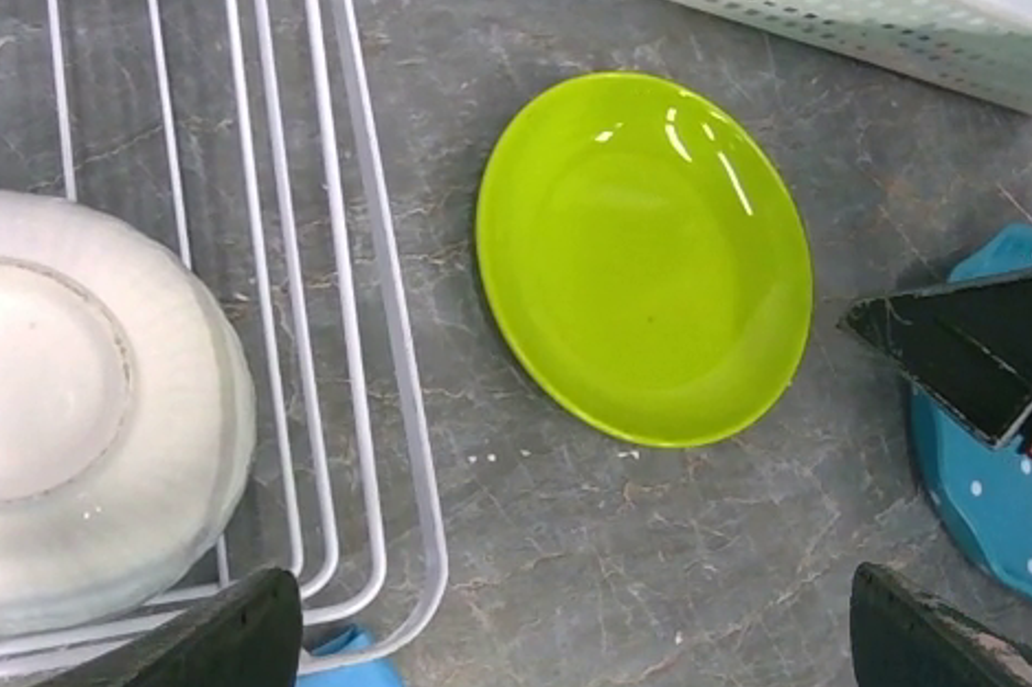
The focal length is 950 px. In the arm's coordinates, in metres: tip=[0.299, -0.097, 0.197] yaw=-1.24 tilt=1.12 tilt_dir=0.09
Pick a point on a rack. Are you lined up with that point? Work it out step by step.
Rack: at (295, 268)
Spot straight below the gripper: (428, 605)
Offset right in the picture ≈ -0.019 m
Offset up in the picture ≈ 0.117 m
Picture right, in the arm's axes = (cos(yaw), sin(yaw)) = (cos(-1.24), sin(-1.24)) = (0.325, -0.946)
Picture up, in the arm's axes = (-sin(yaw), cos(yaw)) = (0.946, 0.325)
Move = offset right × picture right + offset up × picture up = -0.019 × (0.325, -0.946) + 0.117 × (0.946, 0.325) = (0.105, 0.056) m
New position = tip + move = (0.299, -0.097) + (0.105, 0.056) = (0.404, -0.041) m
Distance to move = √(0.105² + 0.056²) = 0.119 m
Lined up (within 0.02 m)? 0.119 ≥ 0.02, so no
